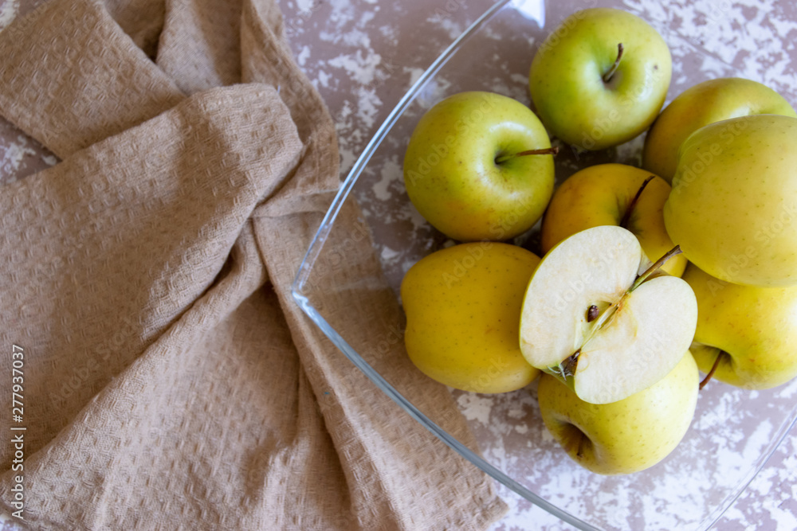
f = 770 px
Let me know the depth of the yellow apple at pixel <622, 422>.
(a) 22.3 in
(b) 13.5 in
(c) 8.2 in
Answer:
b
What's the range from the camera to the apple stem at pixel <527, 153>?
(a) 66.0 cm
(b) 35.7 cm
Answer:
b
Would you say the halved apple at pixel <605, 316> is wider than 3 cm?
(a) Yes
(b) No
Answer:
a
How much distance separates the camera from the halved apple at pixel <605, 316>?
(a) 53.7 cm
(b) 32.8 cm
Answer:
b
